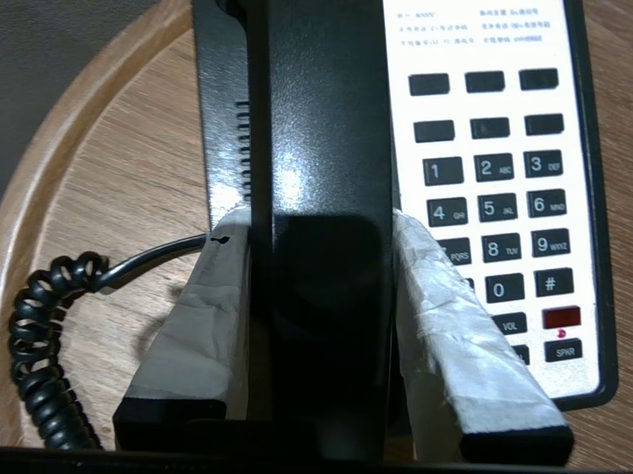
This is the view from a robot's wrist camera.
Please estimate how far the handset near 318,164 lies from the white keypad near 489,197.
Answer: 0.097 meters.
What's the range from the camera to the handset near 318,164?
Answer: 0.094 meters.
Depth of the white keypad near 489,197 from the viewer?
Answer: 0.166 meters.
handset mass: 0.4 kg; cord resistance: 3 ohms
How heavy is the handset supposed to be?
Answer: 0.4 kg
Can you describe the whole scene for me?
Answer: A desk phone with a pale face and dark buttons sits on a wooden surface with a curved edge. Two gripper fingers wrapped in whitish, wrinkled material reach in on either side of the handset, and a curly cord lies off to the left.
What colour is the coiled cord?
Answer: The coiled cord is black.
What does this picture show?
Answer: It shows a gripper with its two wrapped fingers on either side of a desk phone's handset.
